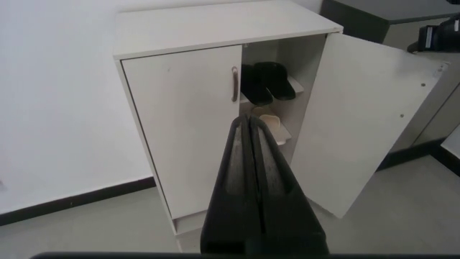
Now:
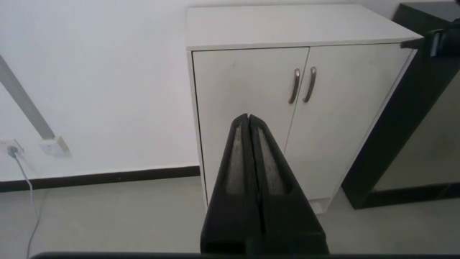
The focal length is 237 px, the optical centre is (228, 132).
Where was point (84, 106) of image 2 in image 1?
[14, 130]
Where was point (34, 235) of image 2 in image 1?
out of view
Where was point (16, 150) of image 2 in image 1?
out of view
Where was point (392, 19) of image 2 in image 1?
[319, 12]
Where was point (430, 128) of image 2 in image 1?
hidden
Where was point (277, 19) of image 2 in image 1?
[210, 19]
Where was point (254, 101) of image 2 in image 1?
[197, 103]
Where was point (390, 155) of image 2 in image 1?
hidden
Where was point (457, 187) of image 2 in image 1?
[395, 156]
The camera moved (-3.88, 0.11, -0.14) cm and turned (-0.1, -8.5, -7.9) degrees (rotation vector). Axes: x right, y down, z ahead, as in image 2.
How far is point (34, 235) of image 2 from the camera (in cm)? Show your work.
In image 1: out of view, so can't triangulate
Estimated depth ~ 89.8 cm
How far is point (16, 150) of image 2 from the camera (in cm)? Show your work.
In image 1: out of view, so can't triangulate
Estimated depth ~ 87.4 cm
